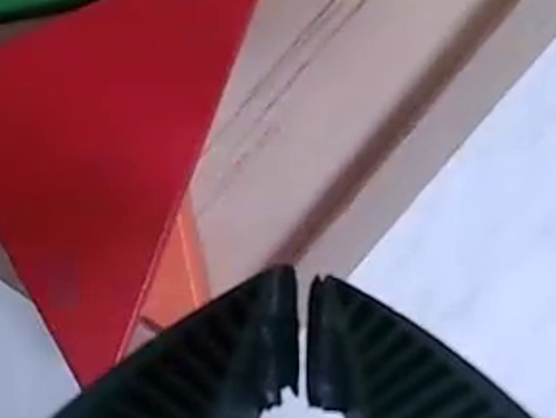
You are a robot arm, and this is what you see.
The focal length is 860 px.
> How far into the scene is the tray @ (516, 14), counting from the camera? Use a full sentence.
The depth of the tray @ (516, 14) is 15 cm.
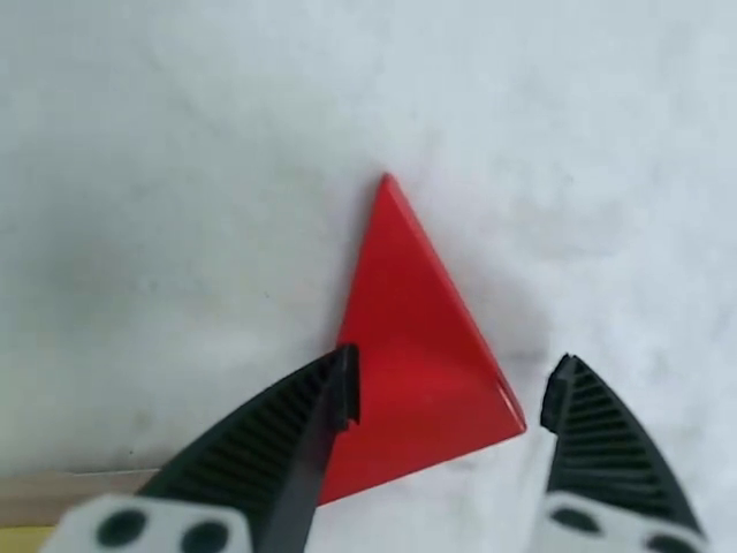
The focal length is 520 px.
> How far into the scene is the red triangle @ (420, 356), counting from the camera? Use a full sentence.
The depth of the red triangle @ (420, 356) is 12 cm.
